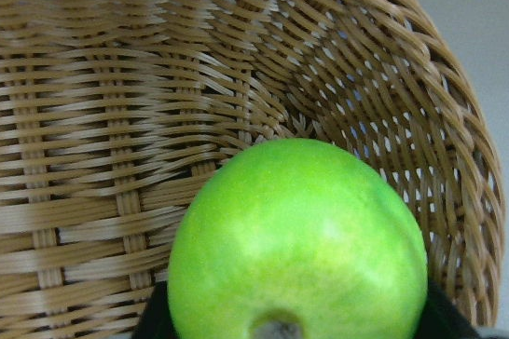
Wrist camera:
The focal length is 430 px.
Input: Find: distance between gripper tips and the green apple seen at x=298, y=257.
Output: 52 mm
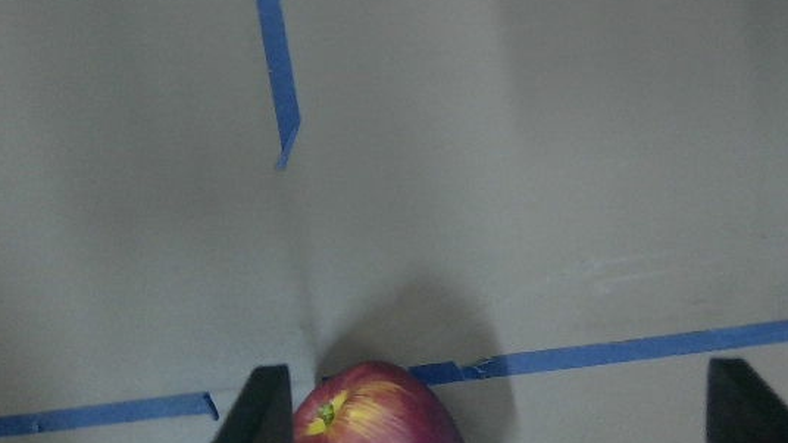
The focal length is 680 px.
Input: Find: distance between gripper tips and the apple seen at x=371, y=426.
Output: 117 mm
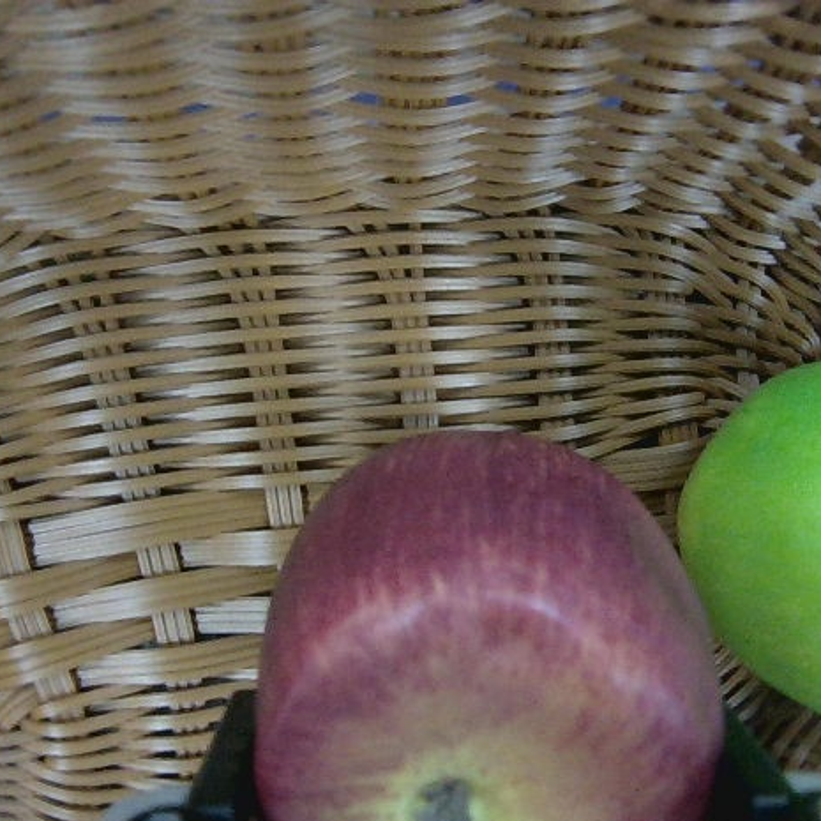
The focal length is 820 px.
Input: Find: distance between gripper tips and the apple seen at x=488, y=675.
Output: 55 mm
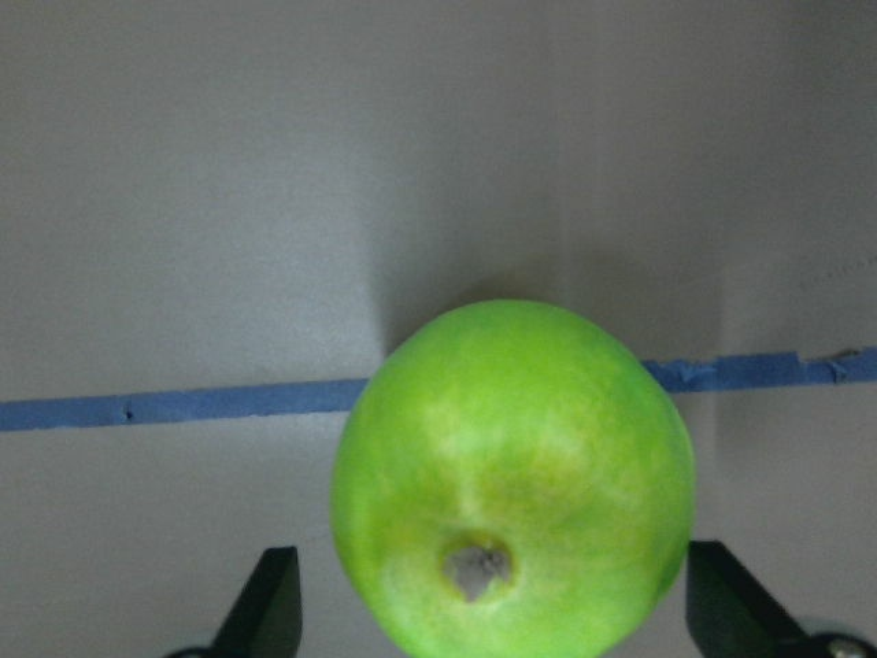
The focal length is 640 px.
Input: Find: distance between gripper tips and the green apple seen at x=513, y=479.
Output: 51 mm
